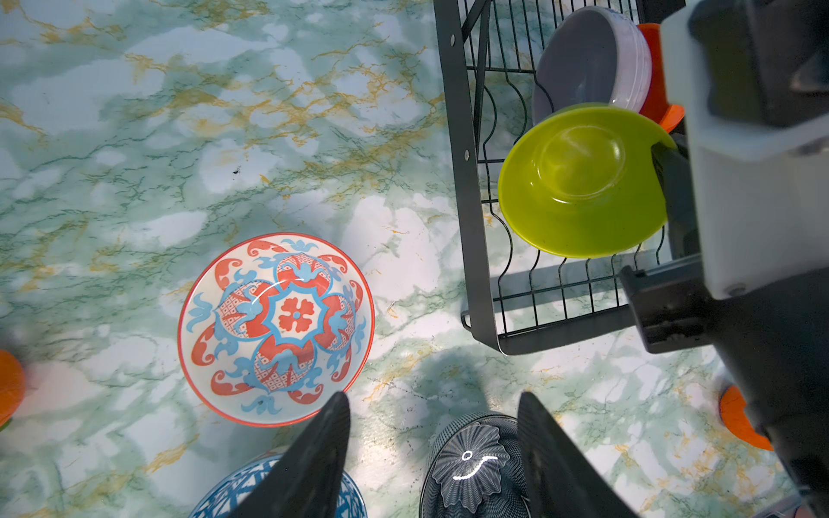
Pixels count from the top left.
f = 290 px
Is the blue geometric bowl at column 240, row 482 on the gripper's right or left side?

left

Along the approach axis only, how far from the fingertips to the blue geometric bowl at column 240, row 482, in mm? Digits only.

40

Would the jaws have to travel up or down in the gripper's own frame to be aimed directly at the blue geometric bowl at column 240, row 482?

down

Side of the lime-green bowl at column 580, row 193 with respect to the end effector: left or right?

right

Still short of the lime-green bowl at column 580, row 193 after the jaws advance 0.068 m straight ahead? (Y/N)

Y

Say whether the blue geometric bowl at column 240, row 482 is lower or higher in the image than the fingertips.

lower

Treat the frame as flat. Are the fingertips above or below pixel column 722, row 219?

below

